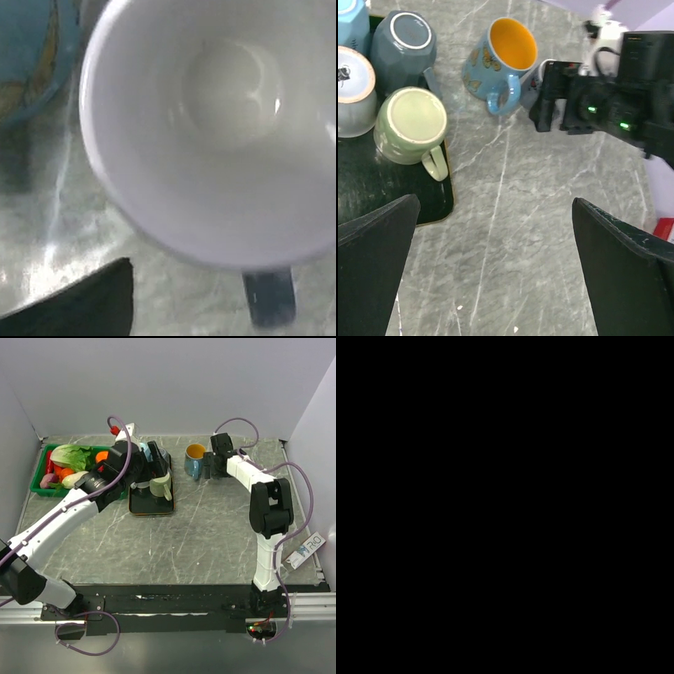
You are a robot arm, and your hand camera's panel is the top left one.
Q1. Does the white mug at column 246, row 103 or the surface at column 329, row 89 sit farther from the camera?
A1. The white mug at column 246, row 103.

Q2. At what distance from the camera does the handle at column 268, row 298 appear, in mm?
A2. 129 mm.

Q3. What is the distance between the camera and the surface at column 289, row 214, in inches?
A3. 4.3 in.

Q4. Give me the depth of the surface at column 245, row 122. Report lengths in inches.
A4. 7.3 in.

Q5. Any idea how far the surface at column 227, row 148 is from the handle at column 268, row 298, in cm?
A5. 7.4 cm.

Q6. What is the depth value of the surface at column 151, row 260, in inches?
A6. 7.8 in.

